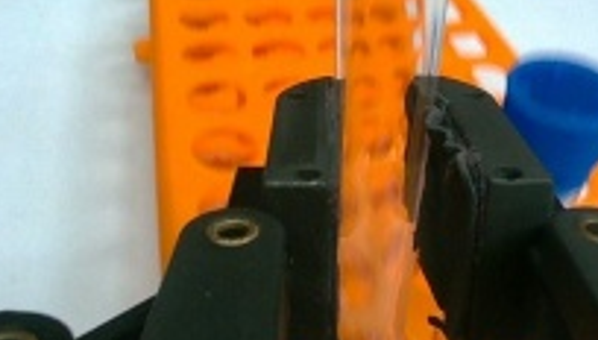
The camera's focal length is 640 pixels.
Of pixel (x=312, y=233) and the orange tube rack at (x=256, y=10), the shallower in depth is pixel (x=312, y=233).
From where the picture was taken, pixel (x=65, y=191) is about 226 millimetres away.
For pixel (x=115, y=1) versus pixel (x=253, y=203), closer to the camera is pixel (x=253, y=203).
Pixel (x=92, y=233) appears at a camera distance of 215 millimetres.
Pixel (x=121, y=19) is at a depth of 306 millimetres.
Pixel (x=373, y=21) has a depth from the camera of 67 millimetres.
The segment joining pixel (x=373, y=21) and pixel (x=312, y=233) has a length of 27 millimetres.
